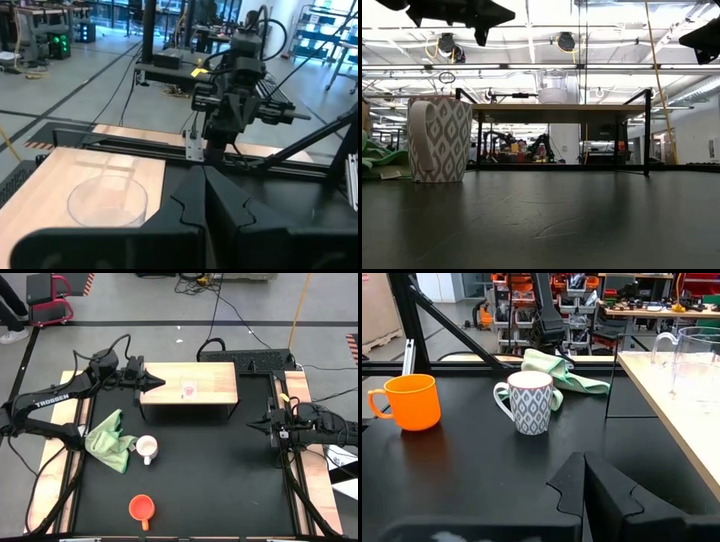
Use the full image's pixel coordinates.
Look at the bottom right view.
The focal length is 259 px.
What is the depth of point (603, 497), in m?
0.07
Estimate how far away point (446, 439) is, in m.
0.49
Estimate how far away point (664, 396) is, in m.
0.34
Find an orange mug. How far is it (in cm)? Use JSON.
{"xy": [412, 400], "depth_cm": 46.3}
